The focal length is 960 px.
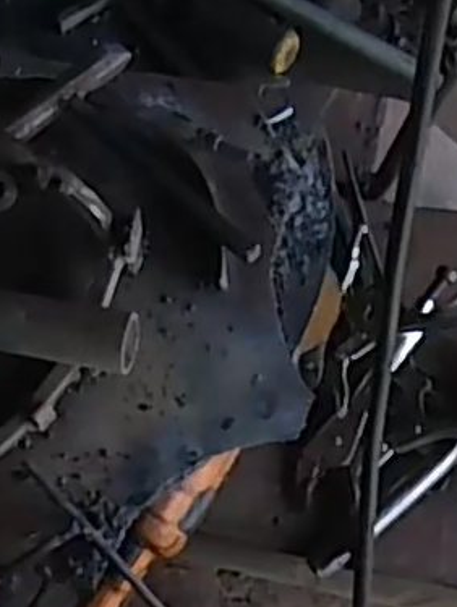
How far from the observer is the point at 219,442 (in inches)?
19.99

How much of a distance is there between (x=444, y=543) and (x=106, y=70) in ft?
1.546

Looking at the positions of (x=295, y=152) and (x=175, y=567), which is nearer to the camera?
(x=295, y=152)

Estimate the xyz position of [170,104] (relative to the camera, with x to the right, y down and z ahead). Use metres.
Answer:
(-0.036, -0.125, 0.595)

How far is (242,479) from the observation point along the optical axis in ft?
2.687

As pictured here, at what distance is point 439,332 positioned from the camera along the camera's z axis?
0.842m

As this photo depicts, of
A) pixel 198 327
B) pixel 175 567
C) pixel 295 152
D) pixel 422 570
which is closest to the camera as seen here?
pixel 198 327

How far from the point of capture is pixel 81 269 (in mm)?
545

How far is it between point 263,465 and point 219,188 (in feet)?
1.109

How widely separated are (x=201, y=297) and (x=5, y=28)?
0.256 m

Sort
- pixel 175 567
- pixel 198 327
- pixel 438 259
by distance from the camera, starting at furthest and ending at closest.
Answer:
pixel 175 567 > pixel 438 259 > pixel 198 327

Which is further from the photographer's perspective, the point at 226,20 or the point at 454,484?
the point at 454,484

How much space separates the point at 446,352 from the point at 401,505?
13.2 cm

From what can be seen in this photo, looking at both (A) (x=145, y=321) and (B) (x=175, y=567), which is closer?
(A) (x=145, y=321)

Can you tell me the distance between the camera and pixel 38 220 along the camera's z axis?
568mm

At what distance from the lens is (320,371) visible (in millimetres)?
835

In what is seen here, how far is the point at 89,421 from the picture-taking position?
20.34 inches

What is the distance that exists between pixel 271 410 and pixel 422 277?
41.5cm

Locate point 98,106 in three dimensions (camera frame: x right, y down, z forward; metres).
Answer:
(-0.080, -0.121, 0.578)

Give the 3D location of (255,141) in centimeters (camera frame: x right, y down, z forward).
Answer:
(1.6, -9.8, 58.3)

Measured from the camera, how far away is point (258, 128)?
588mm

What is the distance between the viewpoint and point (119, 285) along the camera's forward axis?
0.545 meters

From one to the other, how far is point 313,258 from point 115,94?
162 mm
